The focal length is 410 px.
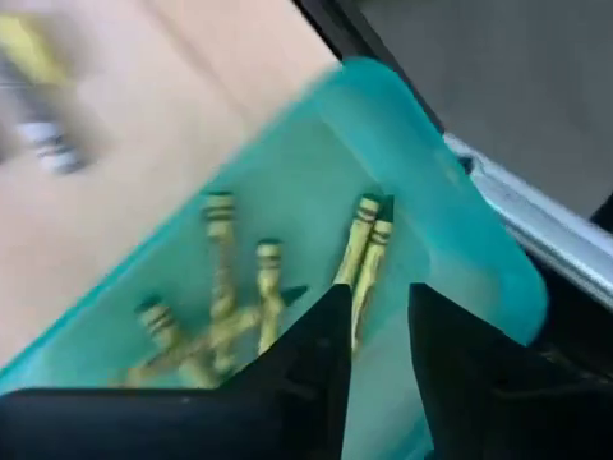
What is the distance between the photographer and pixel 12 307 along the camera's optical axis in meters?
0.175

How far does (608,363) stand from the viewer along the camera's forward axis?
0.172 meters

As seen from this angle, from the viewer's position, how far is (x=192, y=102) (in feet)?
0.584

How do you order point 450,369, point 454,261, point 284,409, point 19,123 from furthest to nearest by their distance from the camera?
point 454,261
point 19,123
point 450,369
point 284,409

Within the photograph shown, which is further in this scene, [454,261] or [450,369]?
[454,261]

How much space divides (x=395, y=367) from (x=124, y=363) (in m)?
0.122

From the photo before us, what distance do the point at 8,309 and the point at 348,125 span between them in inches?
6.34

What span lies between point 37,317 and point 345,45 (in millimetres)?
175

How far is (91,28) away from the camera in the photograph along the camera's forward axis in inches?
6.52

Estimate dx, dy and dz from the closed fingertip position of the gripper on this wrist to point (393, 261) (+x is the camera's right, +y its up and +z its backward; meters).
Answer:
(0.024, 0.004, -0.100)

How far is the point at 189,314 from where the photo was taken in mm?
190

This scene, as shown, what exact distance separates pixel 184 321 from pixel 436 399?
136mm

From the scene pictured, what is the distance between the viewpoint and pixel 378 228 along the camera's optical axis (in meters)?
0.200

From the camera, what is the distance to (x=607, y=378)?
172 mm

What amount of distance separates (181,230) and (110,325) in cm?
5.0

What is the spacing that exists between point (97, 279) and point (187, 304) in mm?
37

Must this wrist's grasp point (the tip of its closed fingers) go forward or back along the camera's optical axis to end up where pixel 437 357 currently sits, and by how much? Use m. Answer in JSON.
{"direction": "back", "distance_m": 0.030}

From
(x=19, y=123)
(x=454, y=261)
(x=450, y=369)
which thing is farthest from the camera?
(x=454, y=261)

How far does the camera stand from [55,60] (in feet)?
0.534

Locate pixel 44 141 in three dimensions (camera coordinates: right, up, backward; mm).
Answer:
(-100, 34, -167)

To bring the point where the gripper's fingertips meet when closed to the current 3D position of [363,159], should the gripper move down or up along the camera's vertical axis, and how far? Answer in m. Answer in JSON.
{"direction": "up", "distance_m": 0.054}

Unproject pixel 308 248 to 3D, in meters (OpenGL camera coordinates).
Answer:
(0.001, -0.009, -0.198)

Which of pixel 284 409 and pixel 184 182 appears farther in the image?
pixel 184 182

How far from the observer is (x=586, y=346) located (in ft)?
0.597

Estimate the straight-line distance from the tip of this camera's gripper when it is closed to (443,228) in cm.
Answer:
8.8

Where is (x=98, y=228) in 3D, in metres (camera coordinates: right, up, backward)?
(-0.085, 0.001, -0.178)
